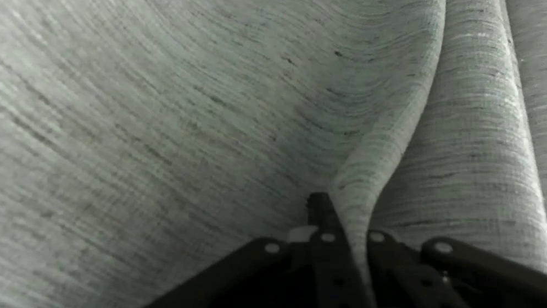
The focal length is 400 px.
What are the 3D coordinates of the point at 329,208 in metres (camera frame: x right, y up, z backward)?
(0.020, -0.020, -0.150)

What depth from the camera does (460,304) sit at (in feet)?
0.297

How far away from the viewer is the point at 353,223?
5.43 inches

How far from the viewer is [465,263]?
0.114m

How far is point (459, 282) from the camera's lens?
0.114 metres

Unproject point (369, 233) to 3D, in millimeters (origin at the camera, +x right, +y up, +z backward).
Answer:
(31, -26, -131)

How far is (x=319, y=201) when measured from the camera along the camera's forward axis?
0.514 ft

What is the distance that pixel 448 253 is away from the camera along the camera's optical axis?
0.389ft

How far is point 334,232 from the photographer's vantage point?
0.131 m

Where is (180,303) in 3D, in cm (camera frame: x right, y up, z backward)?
(-2.2, -3.6, -9.4)

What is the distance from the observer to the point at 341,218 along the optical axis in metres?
0.142

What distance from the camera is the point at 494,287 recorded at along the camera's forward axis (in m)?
0.107
